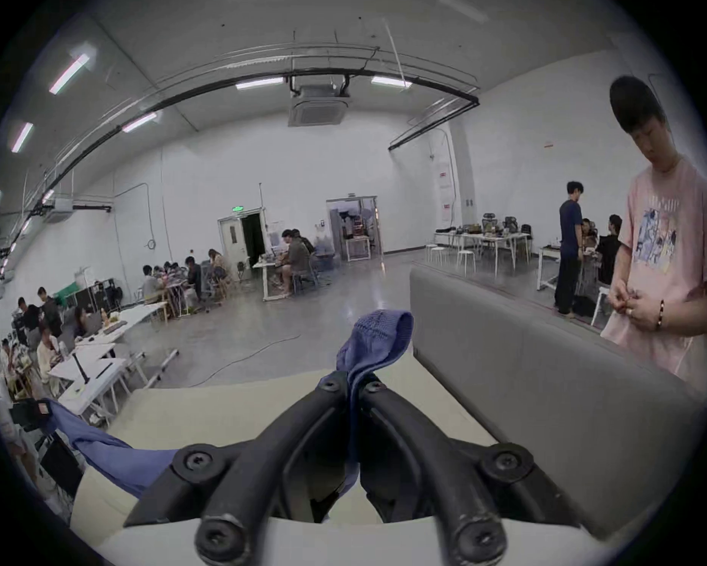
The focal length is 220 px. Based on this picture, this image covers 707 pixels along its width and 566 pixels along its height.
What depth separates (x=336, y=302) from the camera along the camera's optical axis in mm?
3680

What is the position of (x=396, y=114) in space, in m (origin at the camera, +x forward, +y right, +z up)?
(6.110, 1.551, 6.041)

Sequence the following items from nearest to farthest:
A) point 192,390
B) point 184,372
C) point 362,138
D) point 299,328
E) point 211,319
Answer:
point 192,390 → point 184,372 → point 299,328 → point 211,319 → point 362,138

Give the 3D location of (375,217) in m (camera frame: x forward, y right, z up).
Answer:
(6.936, 0.728, 2.172)

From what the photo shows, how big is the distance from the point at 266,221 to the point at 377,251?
373.9cm

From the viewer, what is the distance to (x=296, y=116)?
2.838 m

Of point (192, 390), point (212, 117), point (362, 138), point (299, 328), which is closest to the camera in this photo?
point (192, 390)

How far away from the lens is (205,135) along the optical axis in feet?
15.562

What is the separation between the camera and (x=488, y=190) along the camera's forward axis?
566.3 centimetres

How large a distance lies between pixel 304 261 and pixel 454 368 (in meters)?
3.497

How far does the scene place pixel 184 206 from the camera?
514.6 cm

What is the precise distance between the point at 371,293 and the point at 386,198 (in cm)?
430.1

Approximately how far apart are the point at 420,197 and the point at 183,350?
7.879 meters

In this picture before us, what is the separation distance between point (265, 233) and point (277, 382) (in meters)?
5.894

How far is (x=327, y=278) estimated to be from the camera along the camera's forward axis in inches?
206.78

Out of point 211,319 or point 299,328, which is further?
point 211,319

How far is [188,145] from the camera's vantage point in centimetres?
415.7

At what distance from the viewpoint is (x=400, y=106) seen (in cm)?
565.8

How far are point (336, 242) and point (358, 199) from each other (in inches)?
62.62

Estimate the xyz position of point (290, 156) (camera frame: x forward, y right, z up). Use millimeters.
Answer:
(5749, -1932, 3889)

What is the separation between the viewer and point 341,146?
606.1 cm

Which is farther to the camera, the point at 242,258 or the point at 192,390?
the point at 242,258

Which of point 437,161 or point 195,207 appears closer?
point 195,207
